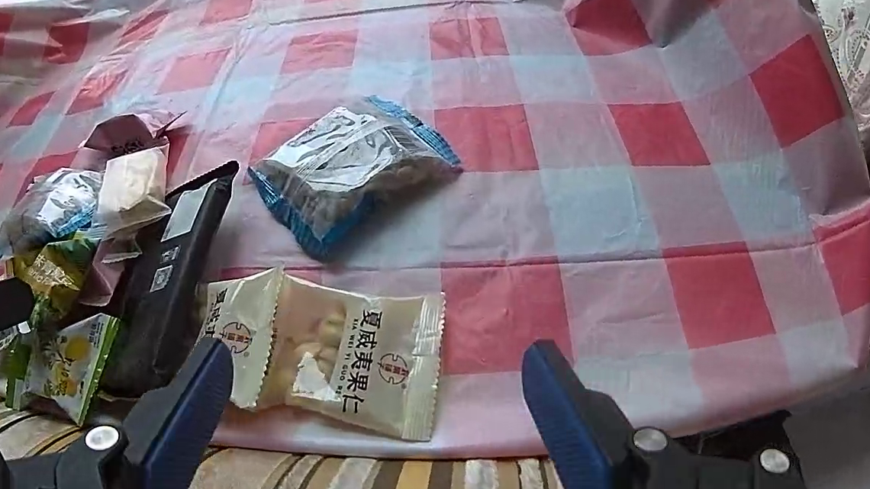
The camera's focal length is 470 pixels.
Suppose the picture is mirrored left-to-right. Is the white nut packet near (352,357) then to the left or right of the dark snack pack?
left
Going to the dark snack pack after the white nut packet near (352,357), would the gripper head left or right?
left
